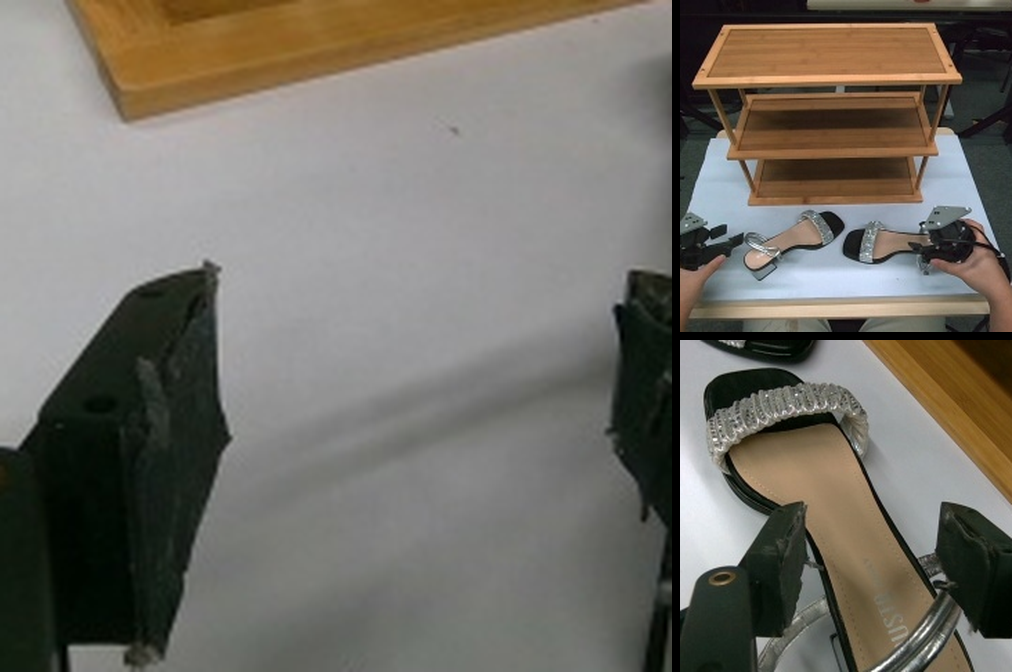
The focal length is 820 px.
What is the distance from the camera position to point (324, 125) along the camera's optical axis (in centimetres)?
20.8

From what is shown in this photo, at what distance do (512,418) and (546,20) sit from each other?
137 millimetres

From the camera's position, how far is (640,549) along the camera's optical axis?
0.519ft

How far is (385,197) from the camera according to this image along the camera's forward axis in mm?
198

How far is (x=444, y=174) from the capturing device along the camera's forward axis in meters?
0.205

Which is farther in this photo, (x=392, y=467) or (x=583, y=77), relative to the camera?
(x=583, y=77)

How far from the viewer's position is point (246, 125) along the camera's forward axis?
0.204m

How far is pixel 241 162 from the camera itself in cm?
19.7

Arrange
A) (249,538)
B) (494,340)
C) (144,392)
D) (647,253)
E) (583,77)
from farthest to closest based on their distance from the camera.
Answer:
(583,77), (647,253), (494,340), (249,538), (144,392)

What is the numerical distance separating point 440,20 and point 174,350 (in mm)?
172

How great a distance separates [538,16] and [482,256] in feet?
0.307

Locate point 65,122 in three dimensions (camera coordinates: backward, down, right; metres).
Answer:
(-0.197, -0.052, -0.066)

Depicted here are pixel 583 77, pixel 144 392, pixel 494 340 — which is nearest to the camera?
pixel 144 392

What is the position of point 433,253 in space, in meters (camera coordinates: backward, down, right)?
(-0.191, -0.020, 0.023)

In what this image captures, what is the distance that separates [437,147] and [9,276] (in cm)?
10.8

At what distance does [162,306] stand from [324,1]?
6.21 inches

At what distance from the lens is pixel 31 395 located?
0.521 ft

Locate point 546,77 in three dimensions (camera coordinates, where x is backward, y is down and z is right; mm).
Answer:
(-231, -75, 61)

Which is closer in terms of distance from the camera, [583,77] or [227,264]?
[227,264]

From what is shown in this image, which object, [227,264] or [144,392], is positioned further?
[227,264]

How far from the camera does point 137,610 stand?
0.075 metres

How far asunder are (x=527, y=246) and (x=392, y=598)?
91 mm

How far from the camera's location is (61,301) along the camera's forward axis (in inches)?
6.70
